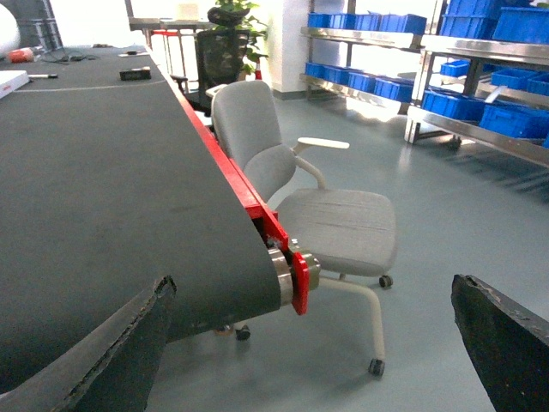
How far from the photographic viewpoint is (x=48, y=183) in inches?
25.90

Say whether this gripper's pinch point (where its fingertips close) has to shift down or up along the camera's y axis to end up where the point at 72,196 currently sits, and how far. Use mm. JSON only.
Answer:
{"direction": "up", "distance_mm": 53}

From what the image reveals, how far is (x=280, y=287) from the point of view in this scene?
467 millimetres

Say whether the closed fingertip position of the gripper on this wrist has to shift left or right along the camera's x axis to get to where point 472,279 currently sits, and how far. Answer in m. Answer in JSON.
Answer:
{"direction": "right", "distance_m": 0.043}

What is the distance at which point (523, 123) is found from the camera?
228.4 centimetres

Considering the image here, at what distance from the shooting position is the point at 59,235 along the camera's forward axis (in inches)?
19.80

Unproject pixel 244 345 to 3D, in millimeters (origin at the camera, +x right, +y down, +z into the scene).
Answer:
(-138, 496, 1296)

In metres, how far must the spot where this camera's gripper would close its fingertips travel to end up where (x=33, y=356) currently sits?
0.40

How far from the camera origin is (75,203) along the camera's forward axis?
58.6 cm

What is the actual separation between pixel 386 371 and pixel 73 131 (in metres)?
1.25

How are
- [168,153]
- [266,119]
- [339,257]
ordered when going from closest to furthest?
[168,153]
[339,257]
[266,119]

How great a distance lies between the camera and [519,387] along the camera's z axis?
0.08 metres

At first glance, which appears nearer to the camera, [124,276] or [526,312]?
[526,312]

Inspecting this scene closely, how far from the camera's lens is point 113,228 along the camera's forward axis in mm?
522

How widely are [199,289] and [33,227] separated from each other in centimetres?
29.8

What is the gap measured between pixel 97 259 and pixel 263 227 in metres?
0.26

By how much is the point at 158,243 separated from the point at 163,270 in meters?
0.06

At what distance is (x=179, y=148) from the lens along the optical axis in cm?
84.0

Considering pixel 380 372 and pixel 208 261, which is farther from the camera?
pixel 380 372

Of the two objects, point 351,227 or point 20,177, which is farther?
point 351,227

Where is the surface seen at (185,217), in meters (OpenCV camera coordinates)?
(-0.152, 0.006, 0.551)

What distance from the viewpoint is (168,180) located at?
0.67m

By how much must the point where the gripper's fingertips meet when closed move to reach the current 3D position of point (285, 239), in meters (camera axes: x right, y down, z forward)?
(-0.002, 0.016, 0.414)

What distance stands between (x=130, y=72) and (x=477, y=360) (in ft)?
5.86

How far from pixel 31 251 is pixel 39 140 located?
0.54 meters

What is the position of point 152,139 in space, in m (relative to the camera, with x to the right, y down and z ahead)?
(-0.330, -0.192, 0.886)

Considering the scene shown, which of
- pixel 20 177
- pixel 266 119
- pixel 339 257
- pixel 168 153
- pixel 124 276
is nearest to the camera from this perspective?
pixel 124 276
